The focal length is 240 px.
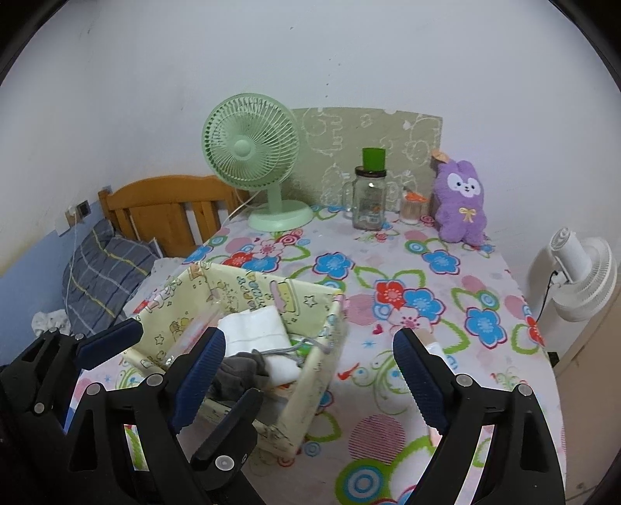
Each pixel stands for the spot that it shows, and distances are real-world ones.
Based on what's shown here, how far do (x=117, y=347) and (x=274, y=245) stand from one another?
0.41 m

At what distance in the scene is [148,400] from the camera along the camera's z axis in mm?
58

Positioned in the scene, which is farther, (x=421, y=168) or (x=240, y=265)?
(x=421, y=168)

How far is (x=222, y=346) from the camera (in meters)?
0.11

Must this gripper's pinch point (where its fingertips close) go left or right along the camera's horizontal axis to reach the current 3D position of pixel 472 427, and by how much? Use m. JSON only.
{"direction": "right", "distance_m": 0.048}

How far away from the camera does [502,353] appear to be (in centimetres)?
23.9

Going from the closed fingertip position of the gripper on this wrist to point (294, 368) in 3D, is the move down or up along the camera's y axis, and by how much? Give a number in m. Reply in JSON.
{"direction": "down", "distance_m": 0.059}

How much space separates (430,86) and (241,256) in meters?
0.62

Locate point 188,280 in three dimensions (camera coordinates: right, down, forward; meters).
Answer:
(-0.152, 0.018, 0.277)

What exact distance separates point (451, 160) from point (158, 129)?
3.195 feet

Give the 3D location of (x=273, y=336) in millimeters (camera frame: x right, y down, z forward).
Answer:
(-35, 70, 231)

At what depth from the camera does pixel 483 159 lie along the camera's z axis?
47.0 cm

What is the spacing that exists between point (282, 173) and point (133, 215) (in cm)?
90.0

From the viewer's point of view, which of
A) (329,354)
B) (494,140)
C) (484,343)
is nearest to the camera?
(329,354)

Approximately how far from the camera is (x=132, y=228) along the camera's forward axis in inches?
38.35

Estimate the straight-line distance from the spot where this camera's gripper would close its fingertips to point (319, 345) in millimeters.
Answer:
59

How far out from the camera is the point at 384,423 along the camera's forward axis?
0.20 m

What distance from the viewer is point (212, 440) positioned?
69 millimetres

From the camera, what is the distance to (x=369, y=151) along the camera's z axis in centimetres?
45.1

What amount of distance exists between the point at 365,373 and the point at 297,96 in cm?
64.4

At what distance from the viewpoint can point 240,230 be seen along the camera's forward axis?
581mm

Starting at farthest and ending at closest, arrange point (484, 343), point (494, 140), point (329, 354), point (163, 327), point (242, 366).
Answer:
point (494, 140) > point (484, 343) > point (163, 327) > point (329, 354) > point (242, 366)

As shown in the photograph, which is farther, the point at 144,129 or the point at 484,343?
the point at 144,129

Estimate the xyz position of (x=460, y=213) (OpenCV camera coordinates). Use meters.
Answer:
(0.344, -0.119, 0.454)

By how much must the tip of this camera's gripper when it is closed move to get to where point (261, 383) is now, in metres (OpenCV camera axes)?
(-0.040, 0.059, 0.047)

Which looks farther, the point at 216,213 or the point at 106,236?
the point at 106,236

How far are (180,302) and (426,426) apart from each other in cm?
32.0
